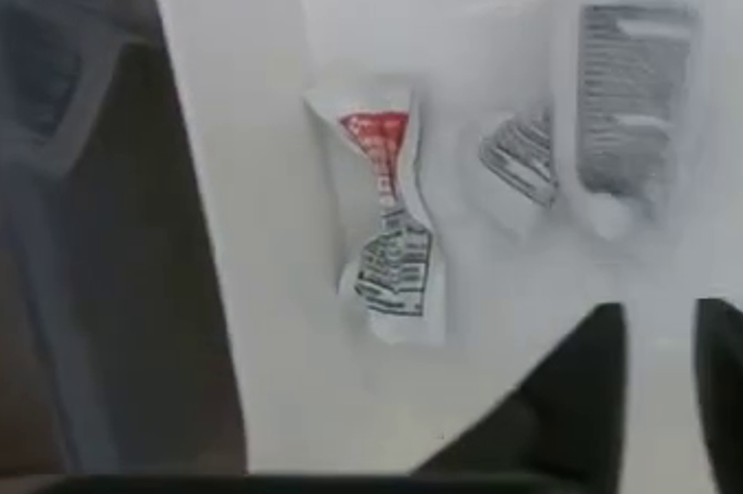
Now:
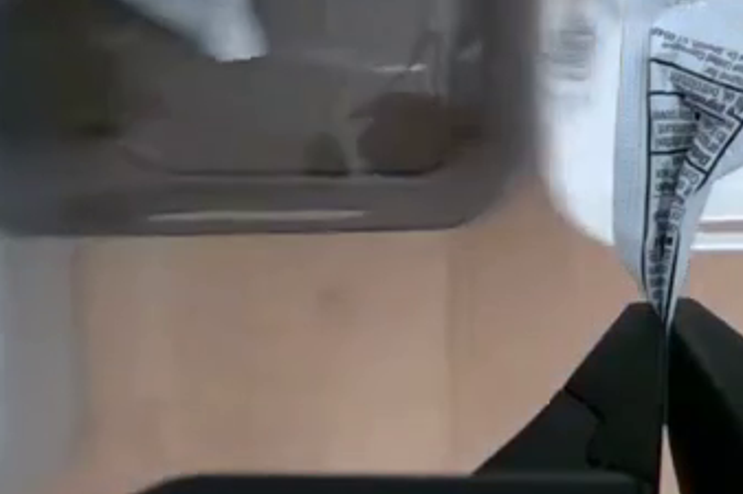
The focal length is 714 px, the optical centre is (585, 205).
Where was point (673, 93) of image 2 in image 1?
moved
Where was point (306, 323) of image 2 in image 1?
out of view
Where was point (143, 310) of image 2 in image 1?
out of view
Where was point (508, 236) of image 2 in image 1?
out of view
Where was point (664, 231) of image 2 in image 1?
moved
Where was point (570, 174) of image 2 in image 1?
out of view
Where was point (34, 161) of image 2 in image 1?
out of view
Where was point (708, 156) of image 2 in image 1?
moved
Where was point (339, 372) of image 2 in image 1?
out of view
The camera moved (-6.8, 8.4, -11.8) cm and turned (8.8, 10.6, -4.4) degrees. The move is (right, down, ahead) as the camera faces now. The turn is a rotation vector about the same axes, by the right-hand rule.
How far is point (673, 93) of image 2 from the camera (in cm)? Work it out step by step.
Same point in image 1: it moved, so can't triangulate
Depth ≈ 10.7 cm
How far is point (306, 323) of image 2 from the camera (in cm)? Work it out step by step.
Same point in image 1: out of view, so can't triangulate
Depth ≈ 25.3 cm
